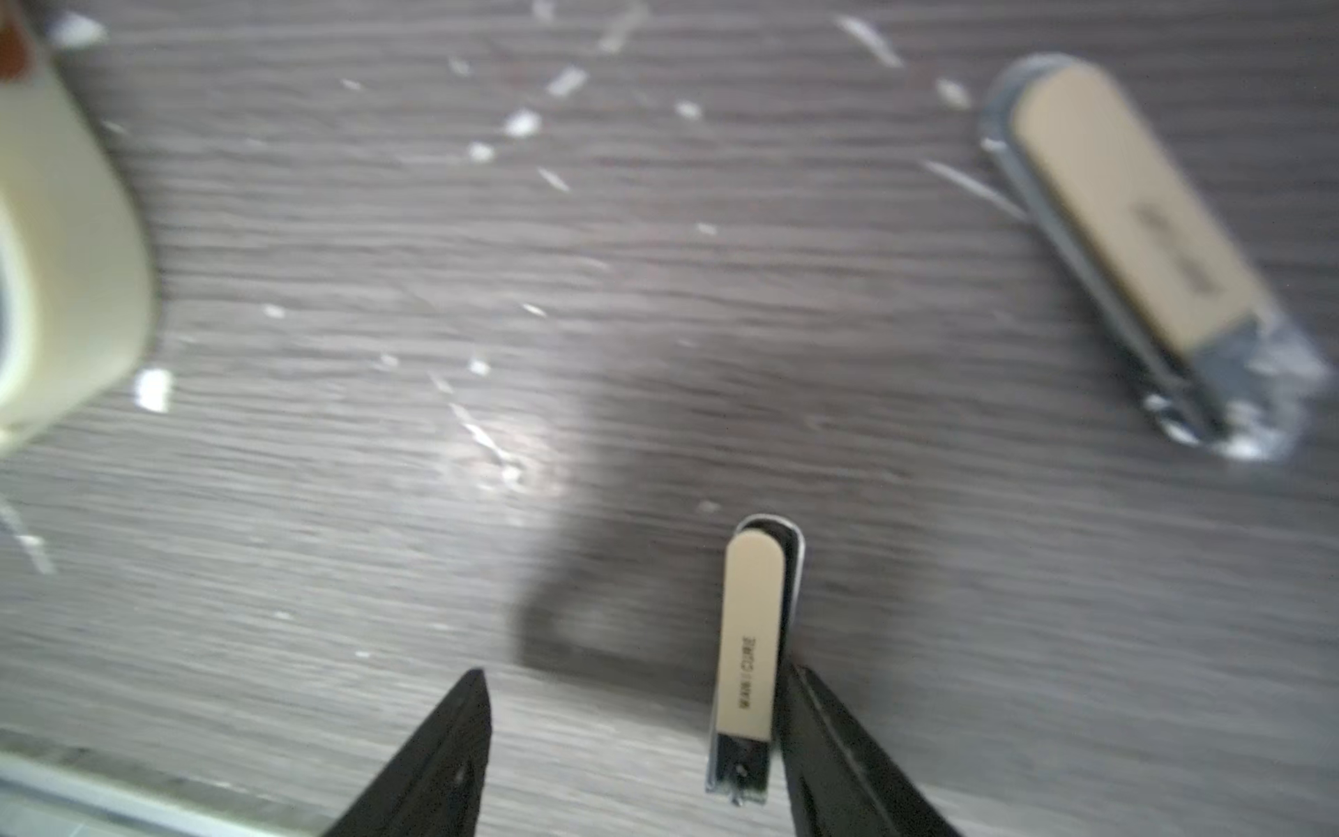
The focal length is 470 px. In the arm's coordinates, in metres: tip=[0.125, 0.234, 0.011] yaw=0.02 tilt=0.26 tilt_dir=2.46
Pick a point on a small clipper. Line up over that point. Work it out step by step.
Small clipper: pixel (753, 638)
Going straight down, the gripper lands at: (660, 670)
Offset right in the image ≈ 0.018 m
Offset up in the image ≈ 0.016 m
Image right, in the arm's axes = (cos(yaw), sin(yaw)) = (cos(0.02), sin(0.02)) = (1.000, 0.020)
Image up, in the arm's axes = (-sin(yaw), cos(yaw)) = (-0.020, 1.000)
Move = offset right × image right + offset up × image up = 0.018 × (1.000, 0.020) + 0.016 × (-0.020, 1.000) = (0.018, 0.016) m
Goal = tip + move = (0.125, 0.234) + (0.018, 0.016) = (0.143, 0.250) m
Length of the move = √(0.018² + 0.016²) = 0.024 m
Lined up to begin with (within 0.02 m)? 0.024 ≥ 0.02, so no
